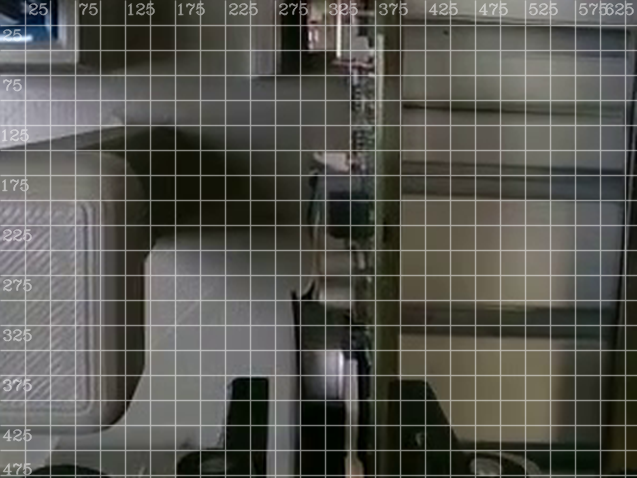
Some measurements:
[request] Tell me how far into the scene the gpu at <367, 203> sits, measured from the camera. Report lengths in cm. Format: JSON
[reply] {"answer_cm": 15.1}
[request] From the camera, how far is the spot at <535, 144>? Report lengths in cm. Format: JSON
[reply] {"answer_cm": 23.6}
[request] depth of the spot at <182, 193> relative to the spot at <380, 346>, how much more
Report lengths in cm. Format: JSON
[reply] {"answer_cm": 7.5}
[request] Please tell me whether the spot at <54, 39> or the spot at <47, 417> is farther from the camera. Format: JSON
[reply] {"answer": "spot at <54, 39>"}
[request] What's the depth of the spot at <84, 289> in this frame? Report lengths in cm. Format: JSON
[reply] {"answer_cm": 8.3}
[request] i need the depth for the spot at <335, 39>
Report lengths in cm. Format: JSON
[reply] {"answer_cm": 14.9}
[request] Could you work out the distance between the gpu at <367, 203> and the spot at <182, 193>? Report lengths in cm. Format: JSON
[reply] {"answer_cm": 8.4}
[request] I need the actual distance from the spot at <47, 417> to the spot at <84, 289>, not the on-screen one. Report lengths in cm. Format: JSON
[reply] {"answer_cm": 1.4}
